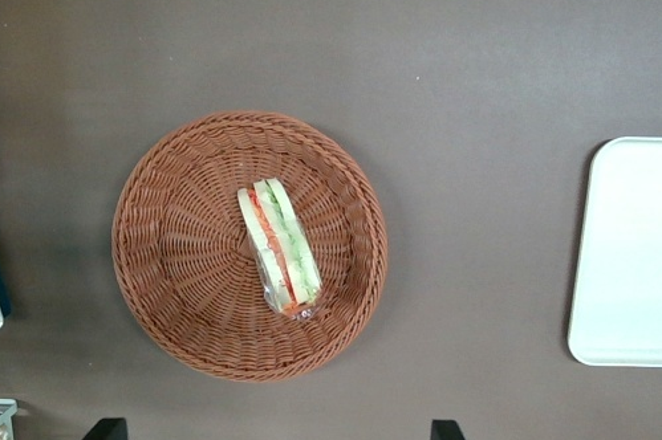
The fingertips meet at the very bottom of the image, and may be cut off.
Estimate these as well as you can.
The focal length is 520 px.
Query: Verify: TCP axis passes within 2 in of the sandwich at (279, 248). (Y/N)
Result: Y.
